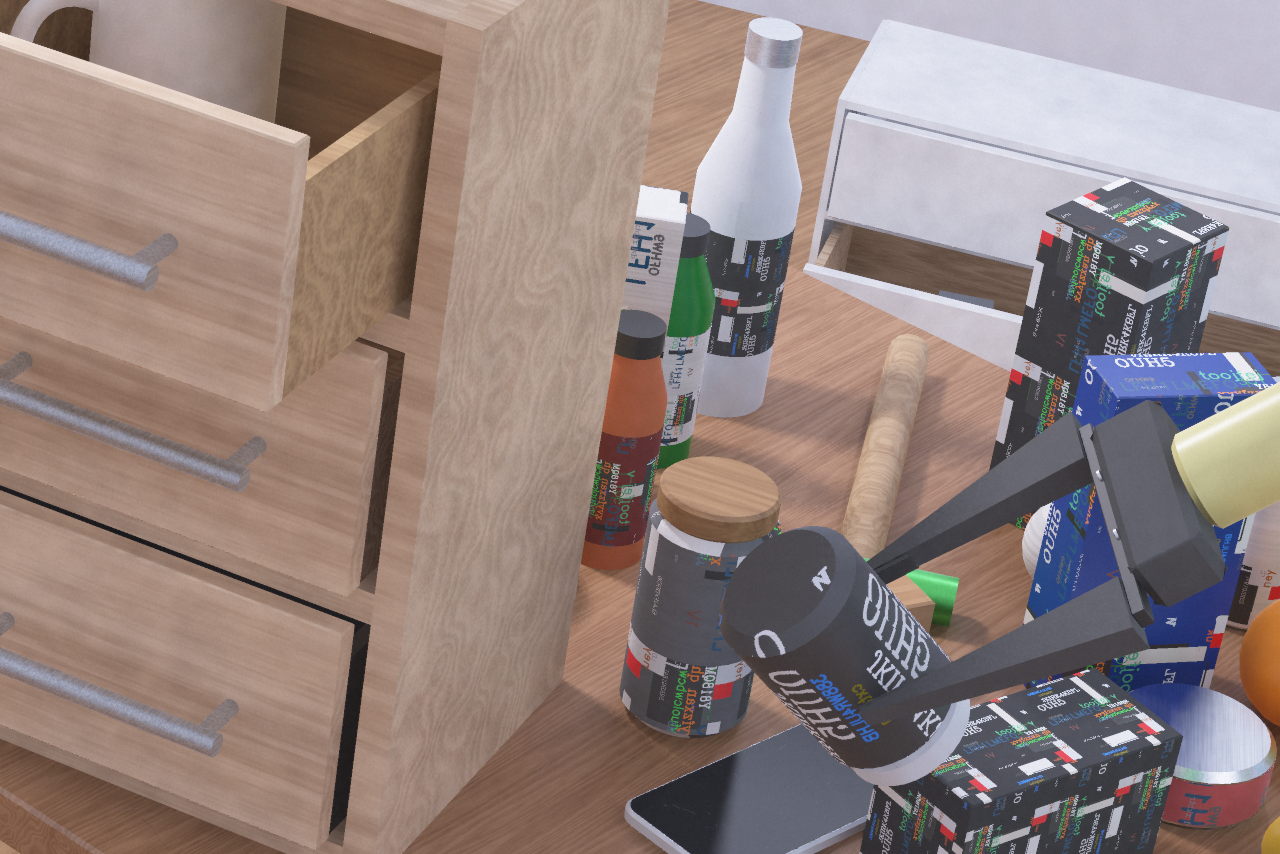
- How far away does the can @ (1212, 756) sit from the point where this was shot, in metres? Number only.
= 1.80
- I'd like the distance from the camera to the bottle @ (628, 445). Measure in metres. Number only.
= 1.89
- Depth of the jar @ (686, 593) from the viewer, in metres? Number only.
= 1.76
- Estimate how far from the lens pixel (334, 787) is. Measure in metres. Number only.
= 1.65
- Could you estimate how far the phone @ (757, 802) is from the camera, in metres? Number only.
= 1.75
